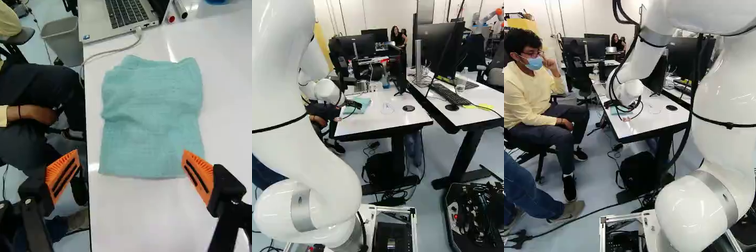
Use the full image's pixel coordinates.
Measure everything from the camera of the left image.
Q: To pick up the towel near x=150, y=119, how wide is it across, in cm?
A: 16.3 cm
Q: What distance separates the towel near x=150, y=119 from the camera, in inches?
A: 8.3 in
